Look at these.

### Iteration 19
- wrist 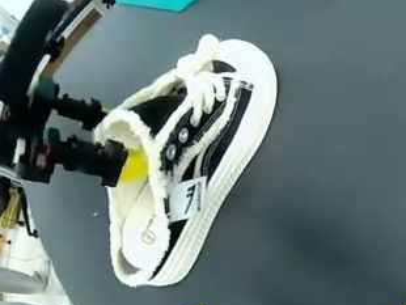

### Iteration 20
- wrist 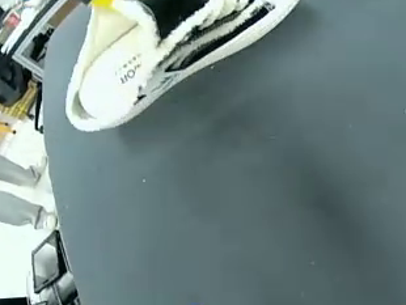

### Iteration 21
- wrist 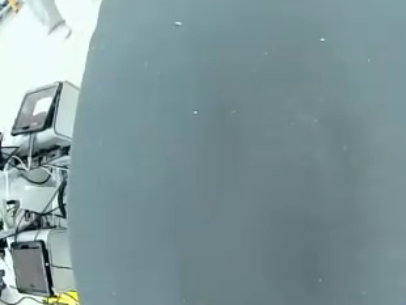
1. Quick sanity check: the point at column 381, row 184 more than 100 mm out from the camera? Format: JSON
{"value": true}
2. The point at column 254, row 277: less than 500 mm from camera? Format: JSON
{"value": true}
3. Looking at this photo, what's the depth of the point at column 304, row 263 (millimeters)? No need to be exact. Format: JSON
{"value_mm": 209}
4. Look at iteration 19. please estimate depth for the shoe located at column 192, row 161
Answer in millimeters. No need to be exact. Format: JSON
{"value_mm": 225}
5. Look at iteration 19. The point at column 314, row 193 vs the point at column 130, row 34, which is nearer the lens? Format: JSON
{"value": "point at column 314, row 193"}
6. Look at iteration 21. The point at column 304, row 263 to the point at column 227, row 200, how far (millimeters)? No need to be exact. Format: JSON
{"value_mm": 87}
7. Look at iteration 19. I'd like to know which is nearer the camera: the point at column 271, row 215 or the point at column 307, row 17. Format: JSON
{"value": "point at column 271, row 215"}
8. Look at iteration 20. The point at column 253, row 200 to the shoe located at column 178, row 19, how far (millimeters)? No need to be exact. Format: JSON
{"value_mm": 165}
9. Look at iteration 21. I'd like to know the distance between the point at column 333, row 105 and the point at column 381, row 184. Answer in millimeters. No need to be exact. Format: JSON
{"value_mm": 85}
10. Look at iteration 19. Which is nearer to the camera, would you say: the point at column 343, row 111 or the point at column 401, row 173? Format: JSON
{"value": "point at column 401, row 173"}
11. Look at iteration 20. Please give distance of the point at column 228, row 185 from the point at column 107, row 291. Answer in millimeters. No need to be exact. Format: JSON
{"value_mm": 187}
